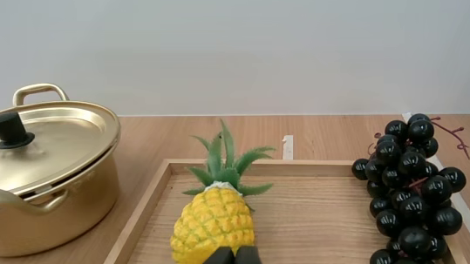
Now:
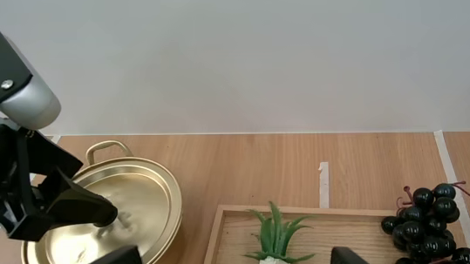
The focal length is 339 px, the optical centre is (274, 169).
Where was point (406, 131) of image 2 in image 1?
[374, 113]
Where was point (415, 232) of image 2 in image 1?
[390, 151]
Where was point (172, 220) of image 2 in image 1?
[100, 146]
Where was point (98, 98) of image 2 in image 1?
[47, 67]
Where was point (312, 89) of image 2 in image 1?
[276, 58]
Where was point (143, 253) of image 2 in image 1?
[55, 173]
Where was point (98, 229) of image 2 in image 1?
[4, 151]
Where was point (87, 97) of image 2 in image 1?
[34, 64]
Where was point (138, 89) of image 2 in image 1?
[92, 55]
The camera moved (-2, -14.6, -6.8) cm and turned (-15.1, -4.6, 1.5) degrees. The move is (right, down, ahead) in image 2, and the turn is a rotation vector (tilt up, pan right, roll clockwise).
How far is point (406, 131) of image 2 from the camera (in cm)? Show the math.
Same point in image 1: (374, 113)
Lens distortion: small
Without the rotation = (374, 113) rotated by (15.1, 4.6, -1.5) degrees = (412, 8)
Disparity in y = 8 − 131 = -123 px
Pixels from centre = 8 − 169 = -161 px
Depth = (focal length × move down − pixels from centre × move ahead) / disparity = (339 × (-14.6) − (-161) × (-6.8)) / (-123) = (-4949.4 − 1094.8) / (-123) = -6044.2 / (-123) = 49.1 cm
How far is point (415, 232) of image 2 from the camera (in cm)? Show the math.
Same point in image 1: (390, 151)
Lens distortion: small
Without the rotation = (390, 151) rotated by (15.1, 4.6, -1.5) degrees = (427, 52)
Disparity in y = 52 − 232 = -180 px
Pixels from centre = 52 − 169 = -117 px
Depth = (focal length × move down − pixels from centre × move ahead) / disparity = (339 × (-14.6) − (-117) × (-6.8)) / (-180) = (-4949.4 − 795.6) / (-180) = -5745 / (-180) = 31.9 cm
